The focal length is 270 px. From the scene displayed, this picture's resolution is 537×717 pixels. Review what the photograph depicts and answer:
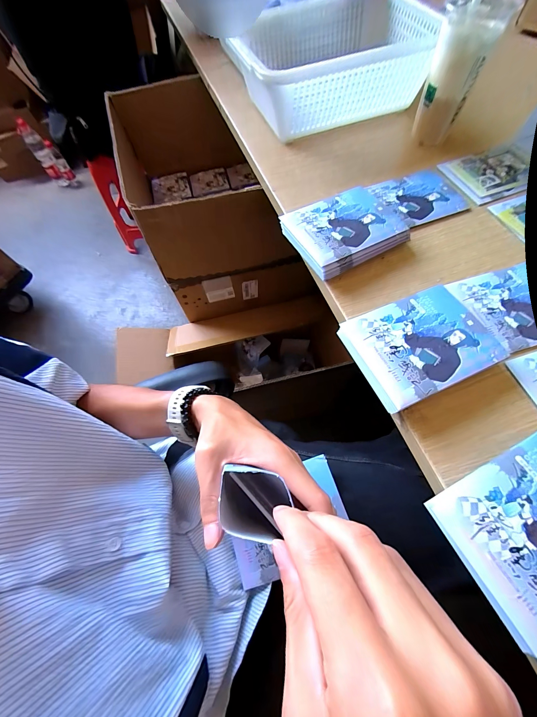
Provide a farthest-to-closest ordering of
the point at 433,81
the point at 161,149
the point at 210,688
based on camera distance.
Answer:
the point at 161,149, the point at 433,81, the point at 210,688

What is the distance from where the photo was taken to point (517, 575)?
7.98 inches

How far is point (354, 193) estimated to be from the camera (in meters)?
0.392

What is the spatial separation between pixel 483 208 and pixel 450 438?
349mm

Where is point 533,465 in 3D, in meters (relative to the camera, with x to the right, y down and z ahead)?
(0.229, 0.092, 0.235)

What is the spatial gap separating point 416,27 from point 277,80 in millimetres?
198

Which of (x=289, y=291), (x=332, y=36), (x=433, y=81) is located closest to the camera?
(x=433, y=81)

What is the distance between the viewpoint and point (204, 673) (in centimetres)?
24.1

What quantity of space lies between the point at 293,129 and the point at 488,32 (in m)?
0.270

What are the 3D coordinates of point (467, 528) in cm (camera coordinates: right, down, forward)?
(15.9, 13.6, 21.8)

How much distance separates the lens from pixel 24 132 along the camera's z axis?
59.94 inches

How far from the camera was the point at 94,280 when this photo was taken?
4.676 ft

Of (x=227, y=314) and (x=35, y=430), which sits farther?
(x=227, y=314)

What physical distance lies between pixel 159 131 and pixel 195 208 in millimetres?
521

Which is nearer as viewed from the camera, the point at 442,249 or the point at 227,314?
the point at 442,249

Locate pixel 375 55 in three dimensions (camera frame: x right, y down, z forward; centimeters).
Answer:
(15.4, -43.5, 39.0)

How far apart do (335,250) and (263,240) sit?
0.334m

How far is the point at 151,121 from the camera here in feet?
2.529

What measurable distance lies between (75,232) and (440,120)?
6.055 feet

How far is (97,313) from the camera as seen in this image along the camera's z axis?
1.289 m

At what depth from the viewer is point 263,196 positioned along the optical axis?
1.724ft

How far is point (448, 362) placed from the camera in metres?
0.277

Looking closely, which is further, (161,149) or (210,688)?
(161,149)
